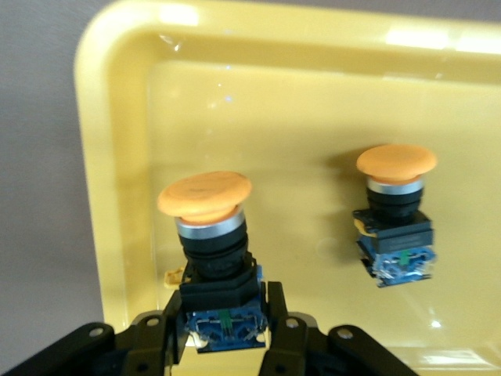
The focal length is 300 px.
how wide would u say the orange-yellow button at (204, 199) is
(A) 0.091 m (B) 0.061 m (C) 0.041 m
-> (C)
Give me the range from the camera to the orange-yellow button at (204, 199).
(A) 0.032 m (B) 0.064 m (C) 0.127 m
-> (C)
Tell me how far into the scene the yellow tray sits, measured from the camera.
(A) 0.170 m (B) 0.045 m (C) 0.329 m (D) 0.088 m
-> (A)
